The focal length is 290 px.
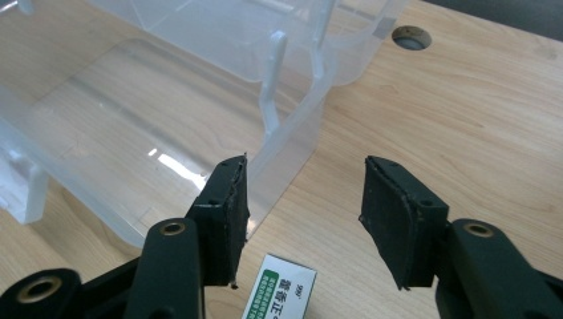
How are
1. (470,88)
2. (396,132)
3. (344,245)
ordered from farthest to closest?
1. (470,88)
2. (396,132)
3. (344,245)

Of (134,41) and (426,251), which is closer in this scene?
(426,251)

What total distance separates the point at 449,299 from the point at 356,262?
0.572 ft

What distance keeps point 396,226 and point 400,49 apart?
1.116 feet

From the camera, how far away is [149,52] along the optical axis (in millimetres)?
373

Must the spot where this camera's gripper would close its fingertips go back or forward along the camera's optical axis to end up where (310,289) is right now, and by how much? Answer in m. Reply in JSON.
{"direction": "forward", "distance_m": 0.026}

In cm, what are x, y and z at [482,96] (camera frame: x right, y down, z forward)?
(22.2, -6.9, 31.6)

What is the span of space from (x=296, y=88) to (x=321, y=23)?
14.2 cm

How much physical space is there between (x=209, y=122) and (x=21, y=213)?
0.555 feet

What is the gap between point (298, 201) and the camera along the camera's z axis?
0.261 metres

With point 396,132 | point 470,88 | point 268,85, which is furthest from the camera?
point 470,88

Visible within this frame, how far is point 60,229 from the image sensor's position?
0.255 m

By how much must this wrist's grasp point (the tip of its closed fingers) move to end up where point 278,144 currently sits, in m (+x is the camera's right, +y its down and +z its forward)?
(-0.011, -0.016, 0.069)

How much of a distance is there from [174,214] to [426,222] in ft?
0.759

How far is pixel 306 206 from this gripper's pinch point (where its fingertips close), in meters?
0.151

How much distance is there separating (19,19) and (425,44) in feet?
1.879

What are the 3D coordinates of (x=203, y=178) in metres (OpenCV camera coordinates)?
(-0.073, 0.019, 0.275)

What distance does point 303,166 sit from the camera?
27.9 cm

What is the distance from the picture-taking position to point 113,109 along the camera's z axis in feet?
1.065

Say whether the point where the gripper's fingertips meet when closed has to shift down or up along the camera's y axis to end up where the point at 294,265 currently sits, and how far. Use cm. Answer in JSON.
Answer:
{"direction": "down", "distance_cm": 4.6}

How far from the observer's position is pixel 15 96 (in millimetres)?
341

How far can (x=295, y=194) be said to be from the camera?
0.869ft

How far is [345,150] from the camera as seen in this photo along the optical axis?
0.939ft

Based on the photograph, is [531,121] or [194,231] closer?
[194,231]

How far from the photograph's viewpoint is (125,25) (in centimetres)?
40.6

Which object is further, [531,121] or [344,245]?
[531,121]

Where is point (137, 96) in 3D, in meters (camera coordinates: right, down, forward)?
(-0.167, -0.073, 0.334)
